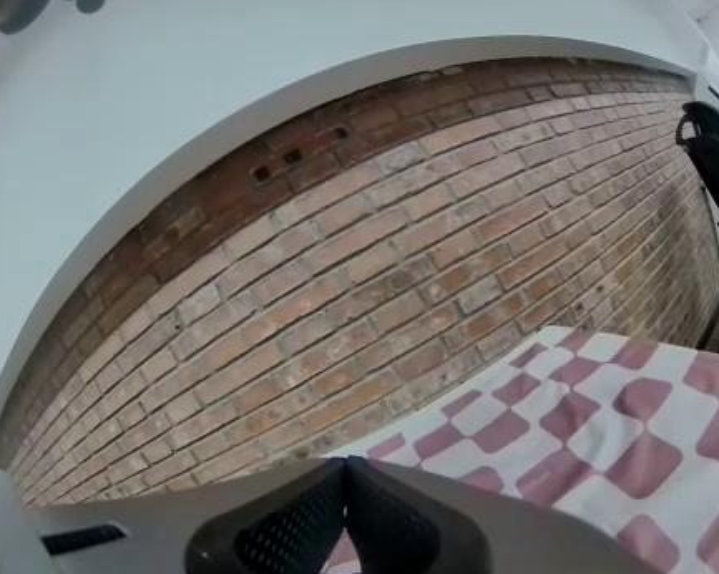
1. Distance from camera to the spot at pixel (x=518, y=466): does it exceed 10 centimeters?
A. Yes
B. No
A. Yes
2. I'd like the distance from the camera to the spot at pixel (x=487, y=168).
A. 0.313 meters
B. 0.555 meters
B. 0.555 meters
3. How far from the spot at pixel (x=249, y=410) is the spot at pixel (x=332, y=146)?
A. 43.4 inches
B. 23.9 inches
B. 23.9 inches
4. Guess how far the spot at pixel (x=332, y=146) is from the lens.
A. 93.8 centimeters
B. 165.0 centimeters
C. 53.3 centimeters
C. 53.3 centimeters
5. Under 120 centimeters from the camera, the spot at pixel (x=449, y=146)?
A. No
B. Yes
B. Yes
